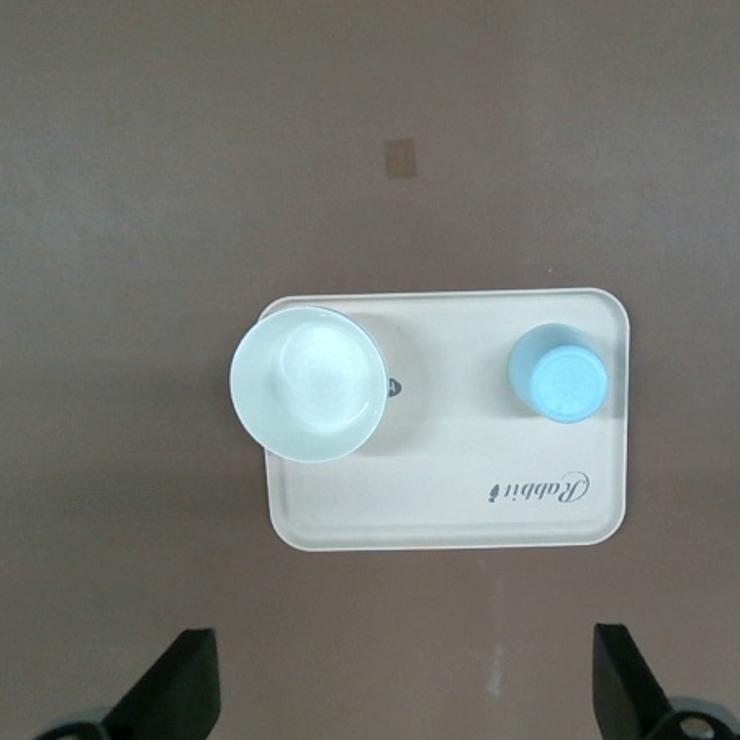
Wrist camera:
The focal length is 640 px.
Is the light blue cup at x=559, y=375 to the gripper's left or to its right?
right
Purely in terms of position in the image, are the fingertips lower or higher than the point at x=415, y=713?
higher
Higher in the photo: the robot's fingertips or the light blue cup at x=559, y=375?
the light blue cup at x=559, y=375
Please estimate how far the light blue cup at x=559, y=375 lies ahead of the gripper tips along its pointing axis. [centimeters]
28.5 centimeters
